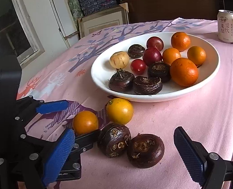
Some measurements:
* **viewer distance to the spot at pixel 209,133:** 5.1 in
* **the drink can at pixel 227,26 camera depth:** 9.1 in
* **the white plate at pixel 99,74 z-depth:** 10.5 in
